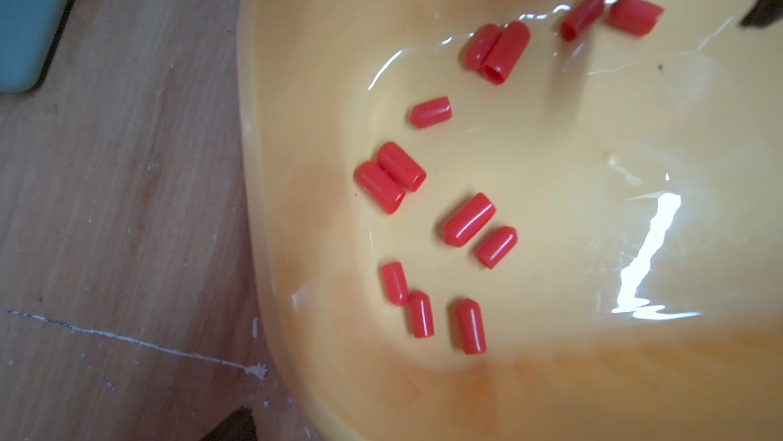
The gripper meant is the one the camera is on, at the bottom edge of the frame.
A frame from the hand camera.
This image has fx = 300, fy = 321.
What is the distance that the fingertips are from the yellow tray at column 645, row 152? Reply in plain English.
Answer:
142 millimetres in a straight line.
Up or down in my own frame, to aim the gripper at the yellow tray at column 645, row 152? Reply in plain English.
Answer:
Move the gripper up.
